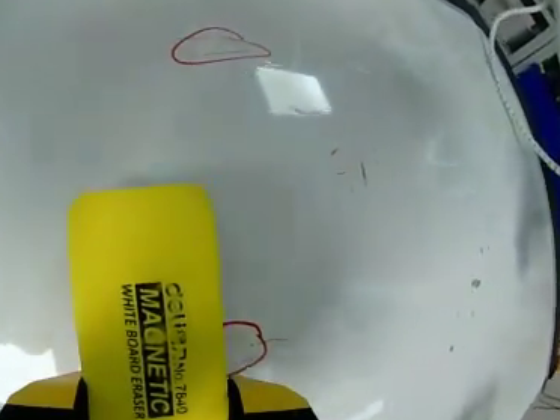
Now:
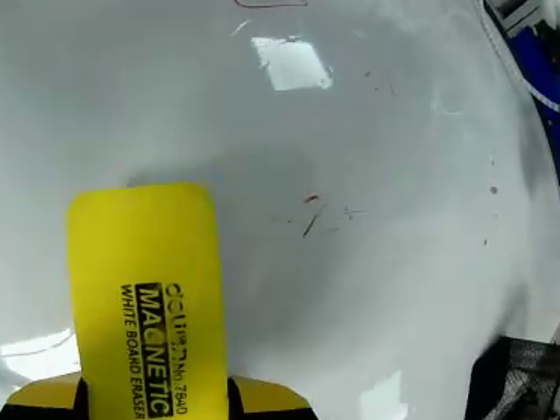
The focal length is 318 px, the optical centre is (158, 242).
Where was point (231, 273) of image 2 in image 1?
hidden
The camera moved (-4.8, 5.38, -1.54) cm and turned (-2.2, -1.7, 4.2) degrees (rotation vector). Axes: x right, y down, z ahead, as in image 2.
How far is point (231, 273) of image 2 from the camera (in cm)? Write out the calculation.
Same point in image 1: hidden, so can't triangulate
Estimated depth ≈ 14.8 cm
